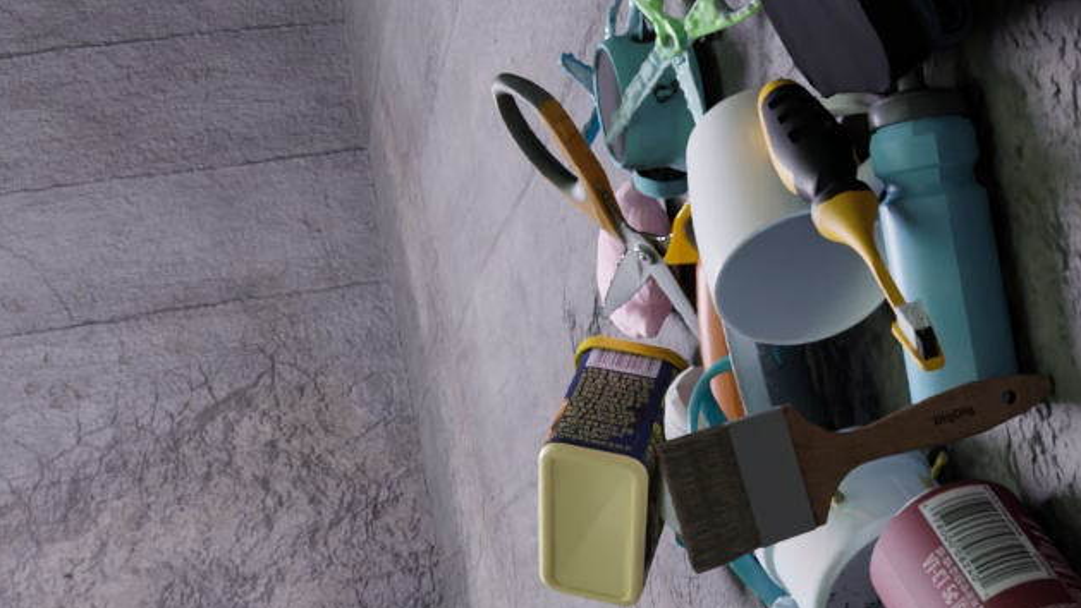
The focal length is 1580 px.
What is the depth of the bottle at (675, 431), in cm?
93.7
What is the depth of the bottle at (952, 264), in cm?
58.4
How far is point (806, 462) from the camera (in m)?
0.540
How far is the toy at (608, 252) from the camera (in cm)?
99.3
